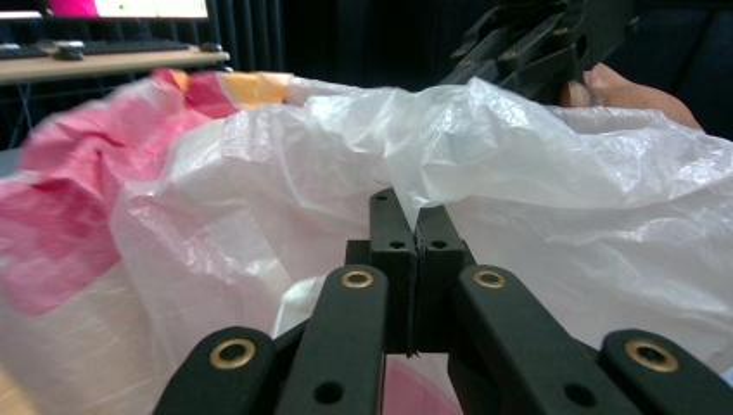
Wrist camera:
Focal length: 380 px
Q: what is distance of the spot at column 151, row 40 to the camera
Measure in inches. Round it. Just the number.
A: 68
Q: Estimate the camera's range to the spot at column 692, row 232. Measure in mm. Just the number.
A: 114
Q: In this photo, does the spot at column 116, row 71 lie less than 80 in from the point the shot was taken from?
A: Yes
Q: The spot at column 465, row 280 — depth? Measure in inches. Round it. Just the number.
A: 3
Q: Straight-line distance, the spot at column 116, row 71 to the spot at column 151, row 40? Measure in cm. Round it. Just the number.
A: 46
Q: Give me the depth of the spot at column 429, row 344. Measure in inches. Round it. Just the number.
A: 3
